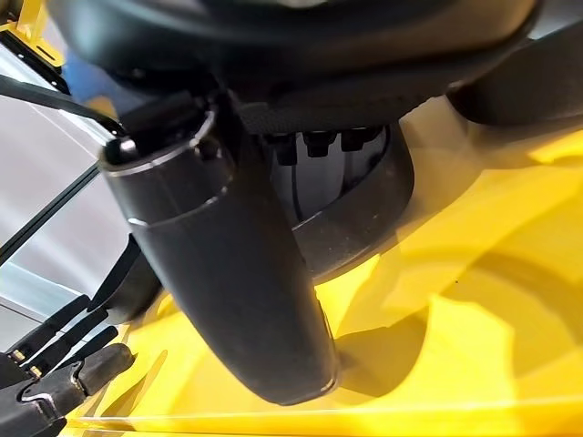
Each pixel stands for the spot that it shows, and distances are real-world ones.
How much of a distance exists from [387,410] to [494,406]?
30 millimetres

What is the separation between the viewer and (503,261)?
9.3cm

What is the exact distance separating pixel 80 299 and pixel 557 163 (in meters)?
0.422

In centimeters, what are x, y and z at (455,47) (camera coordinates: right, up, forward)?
(3.0, 3.3, 5.0)

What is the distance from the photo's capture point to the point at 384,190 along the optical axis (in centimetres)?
12.7

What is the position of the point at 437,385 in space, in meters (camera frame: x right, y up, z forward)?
(0.045, -0.049, 0.085)

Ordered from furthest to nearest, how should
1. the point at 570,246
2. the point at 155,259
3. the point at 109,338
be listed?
the point at 109,338, the point at 570,246, the point at 155,259

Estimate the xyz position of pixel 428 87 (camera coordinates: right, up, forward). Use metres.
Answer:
(0.029, 0.029, 0.057)

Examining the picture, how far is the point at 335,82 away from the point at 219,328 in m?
0.062

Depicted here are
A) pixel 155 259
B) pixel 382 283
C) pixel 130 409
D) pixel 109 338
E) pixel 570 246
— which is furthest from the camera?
pixel 109 338

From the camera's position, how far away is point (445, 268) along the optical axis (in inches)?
4.11

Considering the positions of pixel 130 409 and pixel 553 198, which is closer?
pixel 553 198

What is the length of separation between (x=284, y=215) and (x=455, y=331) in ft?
0.231

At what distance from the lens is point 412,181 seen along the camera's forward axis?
138 mm

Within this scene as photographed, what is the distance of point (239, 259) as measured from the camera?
6.1 centimetres

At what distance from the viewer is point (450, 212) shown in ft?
0.387

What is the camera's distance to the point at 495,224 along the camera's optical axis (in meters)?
0.101

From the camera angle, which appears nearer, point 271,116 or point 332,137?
point 271,116

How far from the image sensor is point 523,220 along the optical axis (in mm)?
95

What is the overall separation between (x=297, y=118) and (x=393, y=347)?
0.084 meters

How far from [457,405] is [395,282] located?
4.6 cm

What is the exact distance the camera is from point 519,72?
10.2 cm

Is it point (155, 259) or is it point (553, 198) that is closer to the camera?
point (155, 259)
